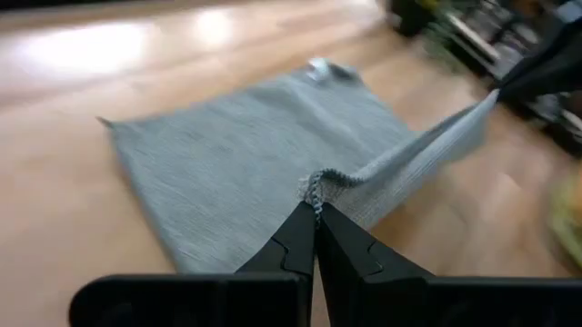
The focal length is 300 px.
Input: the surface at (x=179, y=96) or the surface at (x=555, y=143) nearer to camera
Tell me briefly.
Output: It looks like the surface at (x=179, y=96) is nearer.
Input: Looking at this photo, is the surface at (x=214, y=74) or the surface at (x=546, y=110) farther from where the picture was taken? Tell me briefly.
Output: Probably the surface at (x=546, y=110).
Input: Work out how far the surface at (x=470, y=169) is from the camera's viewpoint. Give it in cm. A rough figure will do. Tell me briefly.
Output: The surface at (x=470, y=169) sits about 37 cm away.
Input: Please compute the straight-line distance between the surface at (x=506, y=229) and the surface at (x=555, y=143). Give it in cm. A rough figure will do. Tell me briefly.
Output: Approximately 29 cm.
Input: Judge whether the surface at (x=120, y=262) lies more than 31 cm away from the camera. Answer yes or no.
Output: No
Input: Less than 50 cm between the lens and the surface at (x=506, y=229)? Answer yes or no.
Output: Yes
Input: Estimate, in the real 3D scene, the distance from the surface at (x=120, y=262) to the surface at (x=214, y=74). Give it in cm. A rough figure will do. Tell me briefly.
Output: That's roughly 19 cm.
